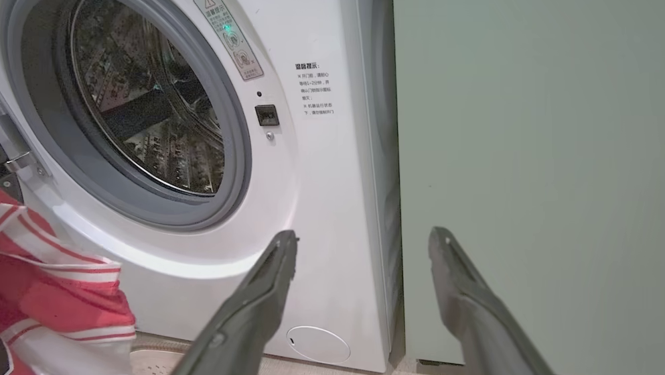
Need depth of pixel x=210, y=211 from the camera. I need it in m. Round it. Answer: Pixel x=210, y=211 sits about 0.47 m away.
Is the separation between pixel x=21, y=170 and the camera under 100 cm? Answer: yes
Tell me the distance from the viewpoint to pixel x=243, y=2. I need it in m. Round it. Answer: Estimated at 0.28 m.
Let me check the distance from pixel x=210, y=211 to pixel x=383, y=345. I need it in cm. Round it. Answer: roughly 34 cm
